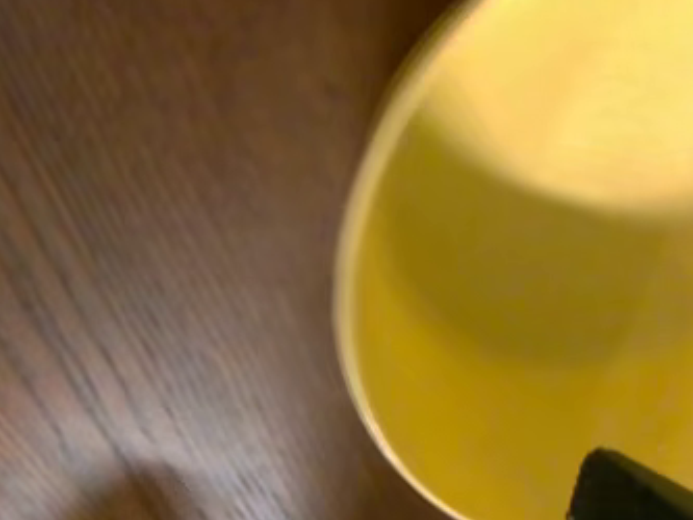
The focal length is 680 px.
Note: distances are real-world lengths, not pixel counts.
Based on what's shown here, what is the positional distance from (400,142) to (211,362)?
0.07 meters

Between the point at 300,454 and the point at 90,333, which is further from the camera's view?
the point at 300,454

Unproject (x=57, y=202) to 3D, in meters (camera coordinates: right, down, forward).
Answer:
(-0.061, -0.012, 0.137)

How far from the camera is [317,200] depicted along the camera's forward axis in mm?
145

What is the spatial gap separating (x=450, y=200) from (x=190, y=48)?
6.2cm

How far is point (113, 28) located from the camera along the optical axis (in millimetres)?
124

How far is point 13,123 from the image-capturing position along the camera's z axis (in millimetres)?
128

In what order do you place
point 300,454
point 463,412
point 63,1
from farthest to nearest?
point 300,454, point 463,412, point 63,1

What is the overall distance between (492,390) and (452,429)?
0.059 feet

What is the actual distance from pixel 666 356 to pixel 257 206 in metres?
0.10

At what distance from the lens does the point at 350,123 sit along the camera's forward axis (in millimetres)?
139

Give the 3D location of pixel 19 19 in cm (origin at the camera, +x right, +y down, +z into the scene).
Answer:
(-6.2, -4.6, 12.0)

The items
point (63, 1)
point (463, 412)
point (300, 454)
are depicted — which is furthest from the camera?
point (300, 454)

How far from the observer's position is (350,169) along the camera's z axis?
0.470 feet

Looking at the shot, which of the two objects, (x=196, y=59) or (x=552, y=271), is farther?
(x=552, y=271)

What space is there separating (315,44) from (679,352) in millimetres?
105

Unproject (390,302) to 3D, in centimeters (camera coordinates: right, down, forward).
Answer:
(0.9, 0.9, 14.6)

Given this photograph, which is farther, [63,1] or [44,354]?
[44,354]

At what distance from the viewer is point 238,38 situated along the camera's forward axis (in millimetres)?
128

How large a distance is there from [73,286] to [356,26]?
0.08 metres

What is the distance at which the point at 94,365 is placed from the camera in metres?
0.15

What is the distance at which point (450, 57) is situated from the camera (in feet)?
0.44

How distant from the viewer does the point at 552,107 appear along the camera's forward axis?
0.466 ft
